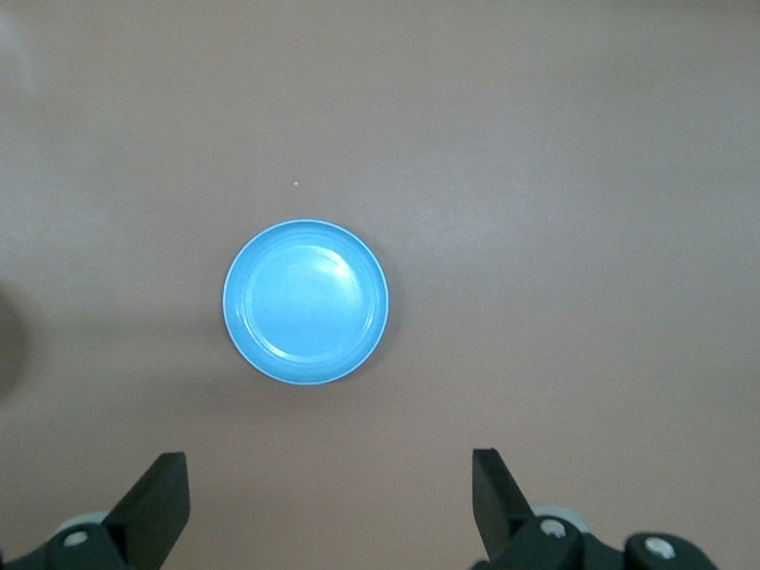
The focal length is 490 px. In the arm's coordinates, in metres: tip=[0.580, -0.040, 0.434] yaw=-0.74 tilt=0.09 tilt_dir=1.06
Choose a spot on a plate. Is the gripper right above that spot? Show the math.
Plate: at (304, 292)
Going straight down, the gripper lands at: (357, 322)
Gap right in the image ≈ -0.064 m
Gap up in the image ≈ 0.038 m
Image right, in the arm's axes = (cos(yaw), sin(yaw)) = (cos(-0.74), sin(-0.74)) = (0.738, -0.674)
Image up, in the arm's axes = (-sin(yaw), cos(yaw)) = (0.674, 0.738)
Move = gap right · image right + gap up · image up = -0.064 · (0.738, -0.674) + 0.038 · (0.674, 0.738) = (-0.022, 0.071) m
New position = tip + move = (0.580, -0.040) + (-0.022, 0.071) = (0.558, 0.031) m
Distance to move = √((-0.022)² + 0.071²) = 0.074 m
Lined up (within 0.02 m)? 0.074 ≥ 0.02, so no
